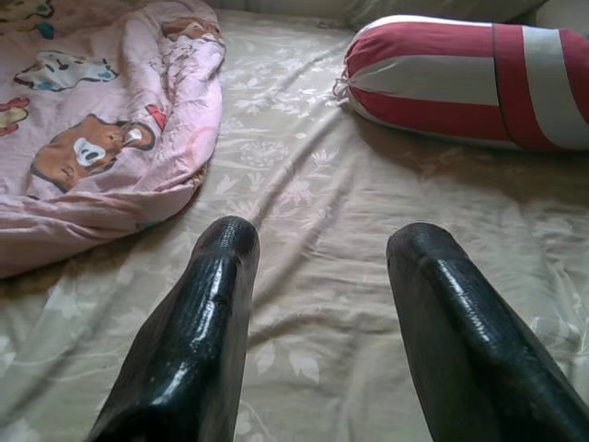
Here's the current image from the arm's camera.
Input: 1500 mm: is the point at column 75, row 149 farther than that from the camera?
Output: no
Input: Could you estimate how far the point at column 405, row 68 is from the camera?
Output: About 64.3 cm from the camera.
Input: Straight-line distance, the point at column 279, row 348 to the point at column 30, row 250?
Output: I'd say 30.6 cm.
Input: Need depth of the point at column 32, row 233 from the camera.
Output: 42.1 cm, roughly.
